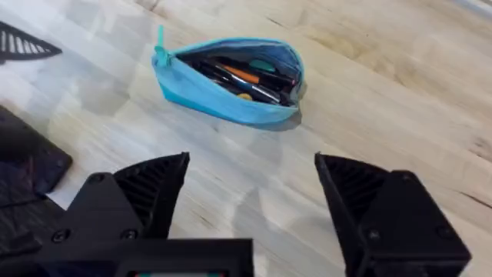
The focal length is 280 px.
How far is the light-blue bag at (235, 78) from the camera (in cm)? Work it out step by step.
True span: about 22.2 cm
Edge pixels: (154, 70), (300, 86)
Span in pixels = sqrt((300 - 154)^2 + (86 - 70)^2) = 147 px
Depth = focal length * true span / span in pixels = 280 * 22.2 / 147 = 42.3 cm
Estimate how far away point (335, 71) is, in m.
0.452
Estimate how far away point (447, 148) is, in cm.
40.7
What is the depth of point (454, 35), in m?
0.442
